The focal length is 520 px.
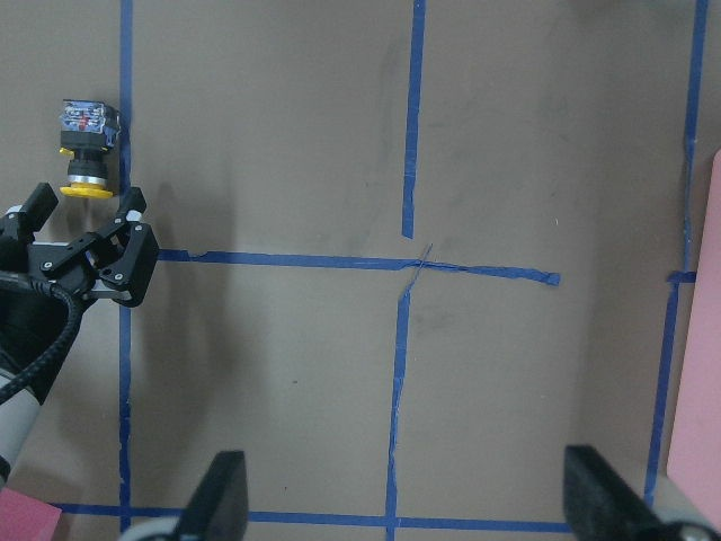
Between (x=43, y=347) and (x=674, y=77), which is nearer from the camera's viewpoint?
(x=43, y=347)

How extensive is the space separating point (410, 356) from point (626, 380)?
0.194m

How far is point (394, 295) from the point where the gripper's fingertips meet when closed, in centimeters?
29.8

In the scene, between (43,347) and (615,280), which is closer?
(43,347)

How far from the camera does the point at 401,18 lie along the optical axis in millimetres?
429

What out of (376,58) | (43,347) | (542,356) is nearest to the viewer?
(43,347)

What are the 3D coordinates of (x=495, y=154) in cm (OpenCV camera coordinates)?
(11.2, -9.9, 44.2)

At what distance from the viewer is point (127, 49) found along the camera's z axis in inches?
16.99

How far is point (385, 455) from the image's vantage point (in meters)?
0.471

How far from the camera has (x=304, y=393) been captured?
1.524 feet

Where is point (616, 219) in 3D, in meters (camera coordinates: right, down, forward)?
(0.219, -0.046, 0.449)

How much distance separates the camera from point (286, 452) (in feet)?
1.544

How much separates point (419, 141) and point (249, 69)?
0.503 feet

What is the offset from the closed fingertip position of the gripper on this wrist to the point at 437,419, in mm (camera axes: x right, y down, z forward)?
(55, 74, 307)

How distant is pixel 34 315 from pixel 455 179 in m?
0.325

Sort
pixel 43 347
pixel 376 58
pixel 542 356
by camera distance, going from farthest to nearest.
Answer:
pixel 542 356
pixel 376 58
pixel 43 347

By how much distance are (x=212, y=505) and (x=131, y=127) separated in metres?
0.400

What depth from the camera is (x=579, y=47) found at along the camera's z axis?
0.432m

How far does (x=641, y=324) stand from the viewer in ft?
1.507

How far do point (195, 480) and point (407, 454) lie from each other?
193mm

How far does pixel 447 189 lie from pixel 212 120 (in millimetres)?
206

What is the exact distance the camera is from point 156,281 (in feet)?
1.486

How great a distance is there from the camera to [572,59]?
0.433m

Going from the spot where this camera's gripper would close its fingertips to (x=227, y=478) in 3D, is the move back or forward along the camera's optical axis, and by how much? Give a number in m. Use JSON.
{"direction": "back", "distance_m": 0.032}

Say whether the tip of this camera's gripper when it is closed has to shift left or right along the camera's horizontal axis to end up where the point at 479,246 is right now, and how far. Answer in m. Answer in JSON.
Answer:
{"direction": "right", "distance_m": 0.089}

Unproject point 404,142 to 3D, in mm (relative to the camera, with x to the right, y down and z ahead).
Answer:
(36, -109, 441)

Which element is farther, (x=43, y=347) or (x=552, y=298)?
(x=552, y=298)
